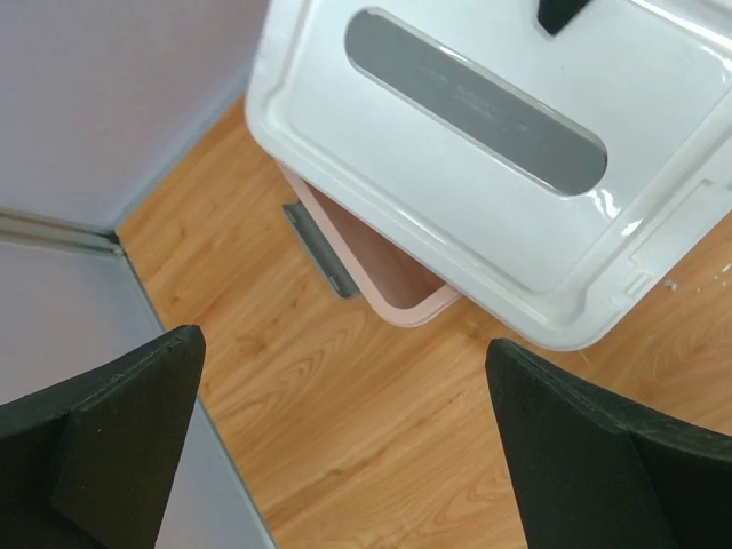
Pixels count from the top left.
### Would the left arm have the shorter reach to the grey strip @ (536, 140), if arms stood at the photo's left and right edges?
no

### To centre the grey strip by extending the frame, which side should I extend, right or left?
right

